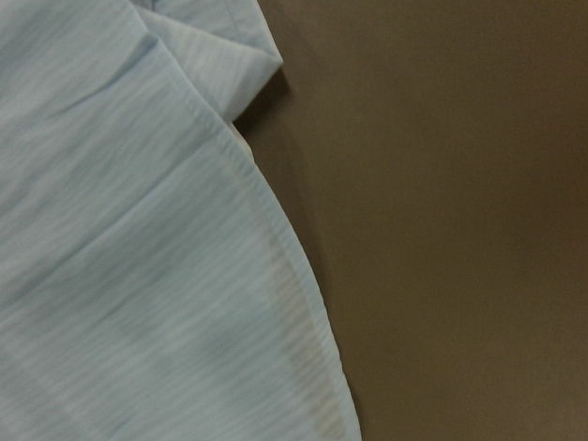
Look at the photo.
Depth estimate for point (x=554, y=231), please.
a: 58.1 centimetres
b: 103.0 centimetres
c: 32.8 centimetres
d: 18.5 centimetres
d
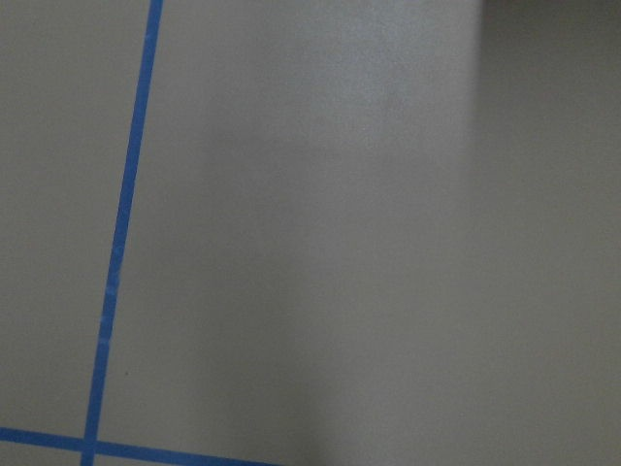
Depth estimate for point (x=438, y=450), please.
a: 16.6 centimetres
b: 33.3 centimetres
b
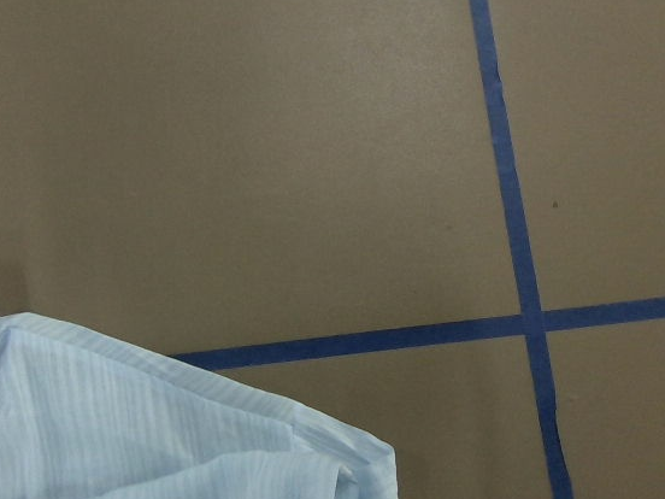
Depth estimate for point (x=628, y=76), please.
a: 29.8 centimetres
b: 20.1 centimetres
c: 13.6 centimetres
a
